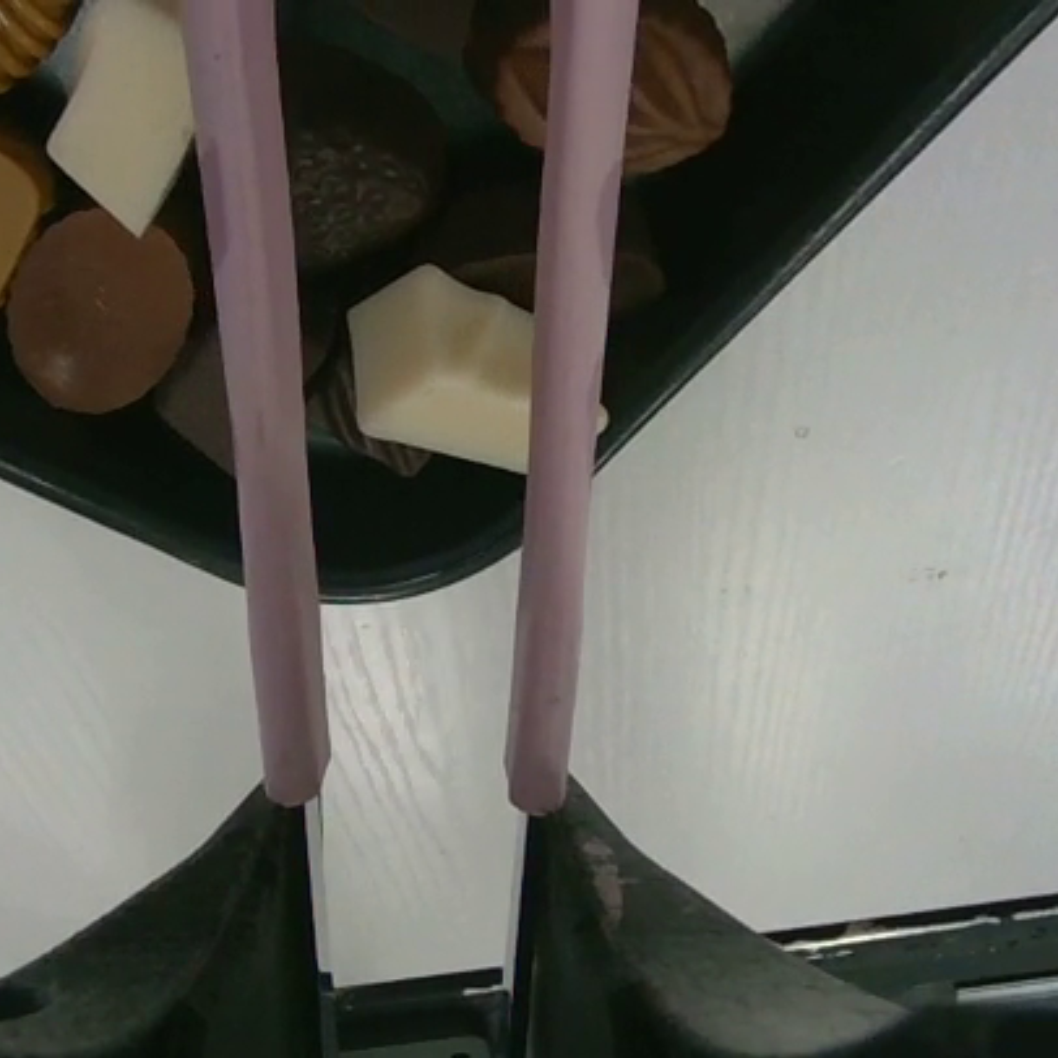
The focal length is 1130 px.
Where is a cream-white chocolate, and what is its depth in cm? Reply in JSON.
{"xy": [436, 332], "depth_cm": 15.2}
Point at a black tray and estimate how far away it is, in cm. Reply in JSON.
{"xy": [858, 66], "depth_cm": 14.7}
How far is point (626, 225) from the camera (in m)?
0.158
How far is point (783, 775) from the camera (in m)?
0.282
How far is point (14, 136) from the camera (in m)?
0.148
